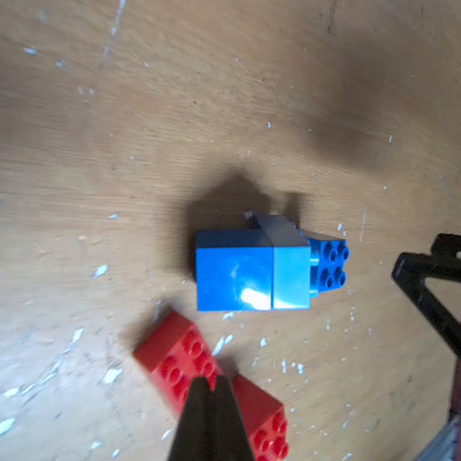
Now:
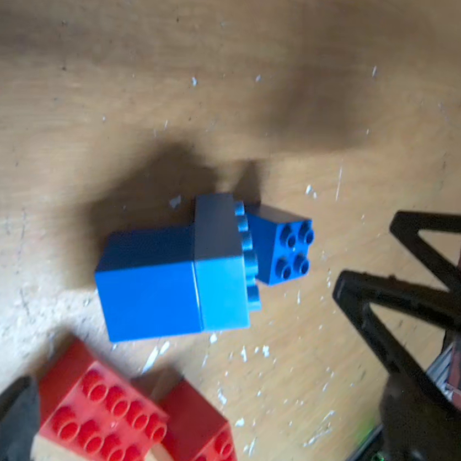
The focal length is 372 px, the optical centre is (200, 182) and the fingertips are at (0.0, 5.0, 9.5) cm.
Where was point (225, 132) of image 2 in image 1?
[285, 167]
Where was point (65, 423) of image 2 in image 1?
[172, 368]
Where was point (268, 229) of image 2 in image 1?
[315, 243]
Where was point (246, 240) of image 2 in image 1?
[306, 241]
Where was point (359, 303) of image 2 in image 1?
[415, 279]
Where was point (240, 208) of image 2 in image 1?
[293, 225]
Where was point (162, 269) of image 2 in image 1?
[250, 251]
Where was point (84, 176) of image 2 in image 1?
[195, 181]
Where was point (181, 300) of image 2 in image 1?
[260, 278]
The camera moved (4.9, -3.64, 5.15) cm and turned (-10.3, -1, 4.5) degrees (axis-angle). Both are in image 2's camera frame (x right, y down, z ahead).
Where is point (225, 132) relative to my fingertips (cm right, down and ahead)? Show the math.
In image 1: (285, 167)
Lens distortion: small
Without the rotation = (285, 167) rotated by (10.3, 1, -4.5) degrees = (290, 91)
Disparity in x = 290 - 225 = 65 px
Pixels from centre = 290 - 200 = 90 px
Depth = (focal length * move right - pixels from centre * move ahead) / disparity = (372 * 4.9 - 90 * 5.15) / 65 = (1822.8 - 463.5) / 65 = 1359.3 / 65 = 20.9 cm
Right of the camera ≈ 1.4 cm
Down from the camera ≈ -2.6 cm
Offset = (right, down, depth) - fingertips = (1.4, -2.6, 20.9) - (0.0, 5.0, 9.5) = (1.4, -7.6, 11.4) cm
Would closing now pinch that exact spot? no
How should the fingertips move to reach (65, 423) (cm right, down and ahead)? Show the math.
In image 1: (172, 368)
Lens distortion: small
Without the rotation = (172, 368) rotated by (10.3, 1, -4.5) degrees = (191, 292)
Disparity in y = 292 - 423 = -131 px
Pixels from centre = 292 - 182 = 110 px
Depth = (focal length * move down - pixels from centre * move ahead) / disparity = (372 * (-3.64) - 110 * 5.15) / (-131) = (-1354.08 - 566.5) / (-131) = -1920.58 / (-131) = 14.7 cm
Right of the camera ≈ -5.4 cm
Down from the camera ≈ 8.9 cm
Offset = (right, down, depth) - fingertips = (-5.4, 8.9, 14.7) - (0.0, 5.0, 9.5) = (-5.4, 3.9, 5.2) cm
Would closing now pinch that exact spot? no
